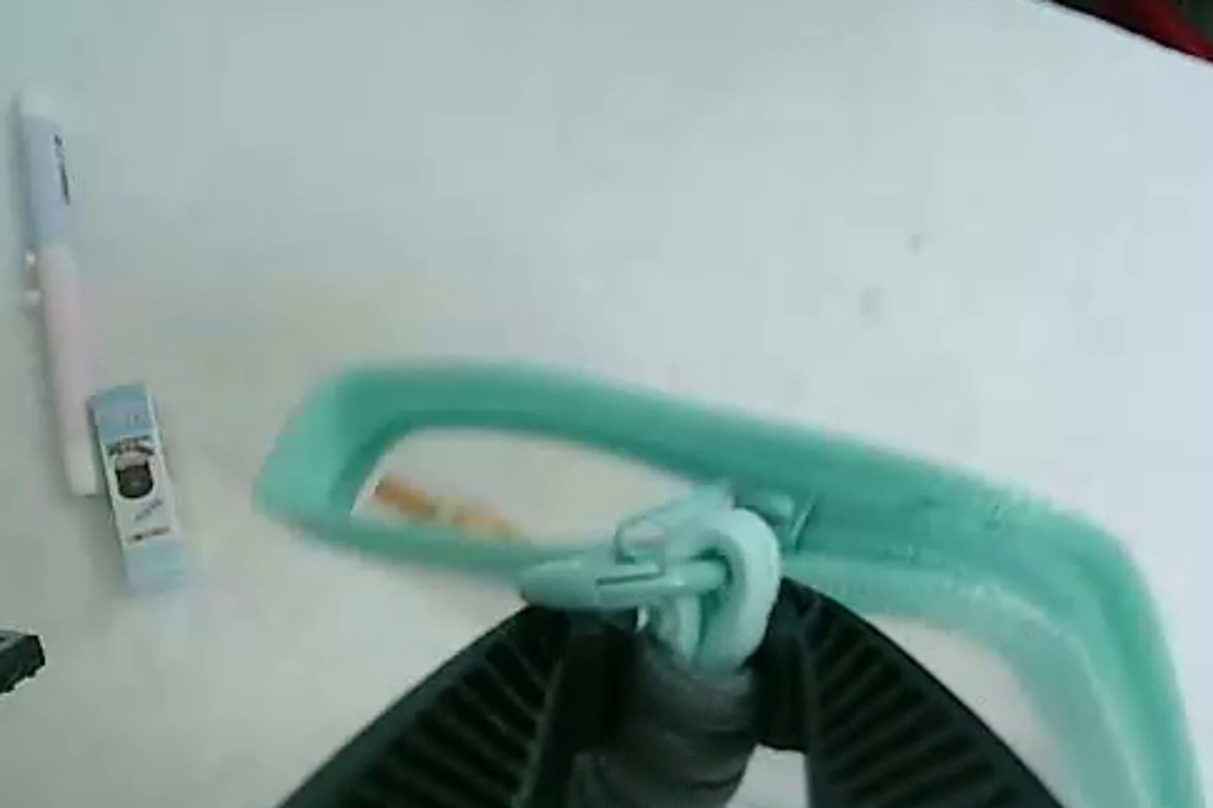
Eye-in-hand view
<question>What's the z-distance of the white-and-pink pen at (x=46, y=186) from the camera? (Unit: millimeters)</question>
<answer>355 mm</answer>
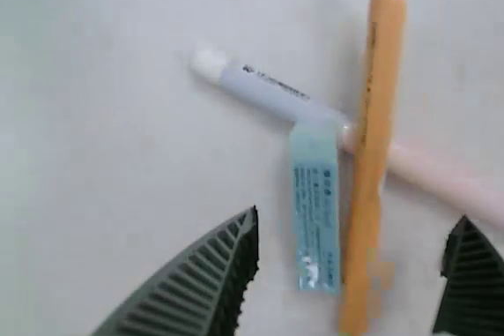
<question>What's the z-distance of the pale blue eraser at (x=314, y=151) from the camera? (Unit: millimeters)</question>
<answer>148 mm</answer>
